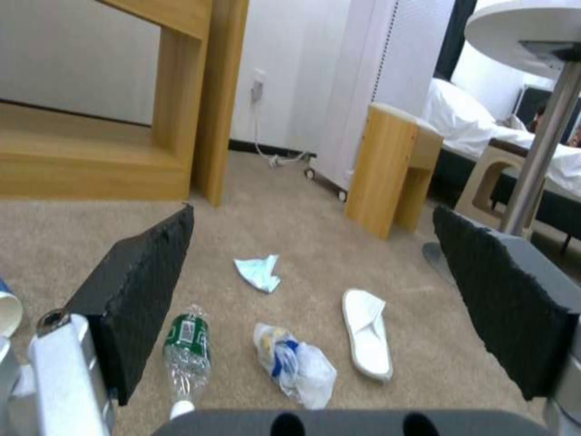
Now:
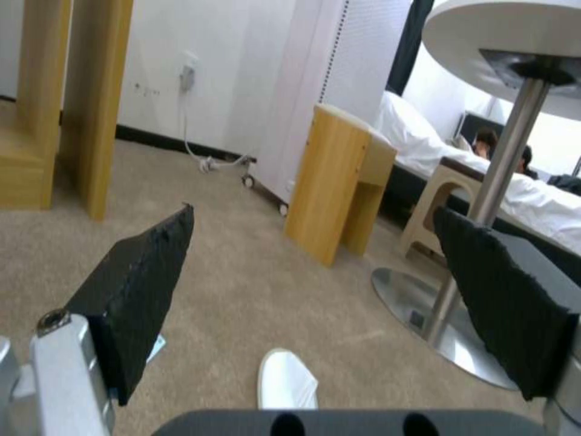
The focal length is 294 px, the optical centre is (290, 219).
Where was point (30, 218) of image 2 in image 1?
[179, 205]
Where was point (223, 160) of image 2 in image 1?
[286, 157]
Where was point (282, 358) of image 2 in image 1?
[358, 293]
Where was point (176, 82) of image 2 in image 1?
[248, 95]
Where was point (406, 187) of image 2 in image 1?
[455, 169]
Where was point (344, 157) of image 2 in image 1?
[396, 147]
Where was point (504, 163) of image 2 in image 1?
[546, 142]
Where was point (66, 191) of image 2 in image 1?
[192, 187]
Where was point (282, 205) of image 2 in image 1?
[341, 192]
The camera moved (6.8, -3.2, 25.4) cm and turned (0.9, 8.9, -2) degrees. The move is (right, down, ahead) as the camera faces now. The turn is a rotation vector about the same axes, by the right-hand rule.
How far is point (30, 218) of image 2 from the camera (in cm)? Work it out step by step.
Match in image 1: (179, 205)
Lens distortion: small
Without the rotation = (179, 205) rotated by (-0.9, -8.9, 2) degrees = (124, 204)
Shift in x = 124 - 30 = 94 px
Pixels from centre = 124 - 290 = -166 px
Depth = (focal length * move right - pixels from centre * move ahead) / shift = (294 * 6.8 - (-166) * 25.4) / 94 = (1999.2 - (-4216.4)) / 94 = 6215.6 / 94 = 66.1 cm
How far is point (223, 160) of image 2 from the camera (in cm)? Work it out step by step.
Match in image 1: (286, 157)
Lens distortion: small, but non-square pixels can throw off triangulation
Depth ~ 181.1 cm
